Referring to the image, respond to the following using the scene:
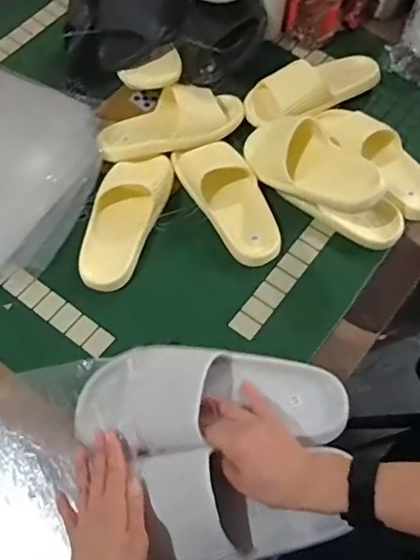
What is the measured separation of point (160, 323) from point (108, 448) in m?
0.265

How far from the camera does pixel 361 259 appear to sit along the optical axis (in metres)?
0.800

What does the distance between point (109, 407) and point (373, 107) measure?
0.731 meters

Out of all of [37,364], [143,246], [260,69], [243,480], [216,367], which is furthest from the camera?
[260,69]

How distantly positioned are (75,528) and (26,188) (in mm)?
493

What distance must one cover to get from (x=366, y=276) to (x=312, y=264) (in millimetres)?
85

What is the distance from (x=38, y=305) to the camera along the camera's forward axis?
0.747m

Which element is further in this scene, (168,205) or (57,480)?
(168,205)

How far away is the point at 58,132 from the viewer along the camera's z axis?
794mm

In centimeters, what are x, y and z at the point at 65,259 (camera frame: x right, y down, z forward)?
(-21.2, -3.0, 77.2)

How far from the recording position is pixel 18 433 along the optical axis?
64.5 cm

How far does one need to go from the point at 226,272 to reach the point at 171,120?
0.847 ft

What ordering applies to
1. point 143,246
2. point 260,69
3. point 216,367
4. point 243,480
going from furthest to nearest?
point 260,69, point 143,246, point 216,367, point 243,480

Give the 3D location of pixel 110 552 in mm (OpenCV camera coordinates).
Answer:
(-83, 228, 425)

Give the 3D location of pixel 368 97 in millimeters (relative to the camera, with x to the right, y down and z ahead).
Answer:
(287, -329, 947)

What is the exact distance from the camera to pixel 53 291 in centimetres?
75.4

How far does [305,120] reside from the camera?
78.0 centimetres

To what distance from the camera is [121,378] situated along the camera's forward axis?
53.9 cm

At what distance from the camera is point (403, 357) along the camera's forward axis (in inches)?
56.43

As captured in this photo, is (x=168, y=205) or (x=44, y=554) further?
(x=168, y=205)

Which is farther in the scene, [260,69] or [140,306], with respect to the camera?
[260,69]

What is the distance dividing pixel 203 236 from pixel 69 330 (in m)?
0.243

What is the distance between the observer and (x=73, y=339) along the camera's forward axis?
2.364 ft
